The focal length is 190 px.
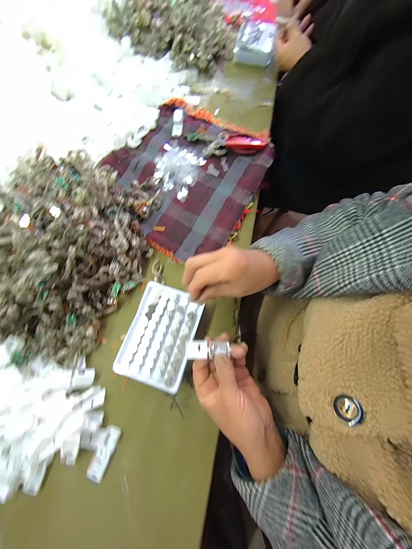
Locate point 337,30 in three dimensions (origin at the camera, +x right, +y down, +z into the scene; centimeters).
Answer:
(30.8, -57.0, 43.8)

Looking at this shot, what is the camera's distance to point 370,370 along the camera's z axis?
0.168 metres

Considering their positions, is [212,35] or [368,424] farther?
[212,35]

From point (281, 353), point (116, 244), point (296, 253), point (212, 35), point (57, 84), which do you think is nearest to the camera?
point (296, 253)

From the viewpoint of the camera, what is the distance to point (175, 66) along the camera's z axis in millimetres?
481

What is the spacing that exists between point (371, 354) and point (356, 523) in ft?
0.429

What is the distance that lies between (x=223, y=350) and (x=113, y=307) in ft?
0.625

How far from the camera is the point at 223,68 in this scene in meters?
0.524

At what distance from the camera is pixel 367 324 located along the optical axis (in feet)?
0.553

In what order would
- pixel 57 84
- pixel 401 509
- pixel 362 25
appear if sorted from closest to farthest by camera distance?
1. pixel 401 509
2. pixel 362 25
3. pixel 57 84

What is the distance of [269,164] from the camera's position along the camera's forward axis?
1.245 ft

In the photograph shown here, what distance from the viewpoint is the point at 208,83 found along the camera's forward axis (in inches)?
19.84

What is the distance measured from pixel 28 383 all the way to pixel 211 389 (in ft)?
0.800

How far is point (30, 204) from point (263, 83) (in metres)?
0.620

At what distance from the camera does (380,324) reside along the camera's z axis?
0.535 ft

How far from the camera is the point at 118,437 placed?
10.11 inches

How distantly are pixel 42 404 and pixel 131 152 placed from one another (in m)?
0.454

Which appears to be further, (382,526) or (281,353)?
(281,353)

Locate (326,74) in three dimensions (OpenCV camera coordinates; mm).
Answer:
(247, -410, 385)

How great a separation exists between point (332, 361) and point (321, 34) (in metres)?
0.749

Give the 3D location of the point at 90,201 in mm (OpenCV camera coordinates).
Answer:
(-163, -103, 265)

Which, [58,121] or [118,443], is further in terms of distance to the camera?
[58,121]

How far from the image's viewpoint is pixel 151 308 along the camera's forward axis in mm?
276
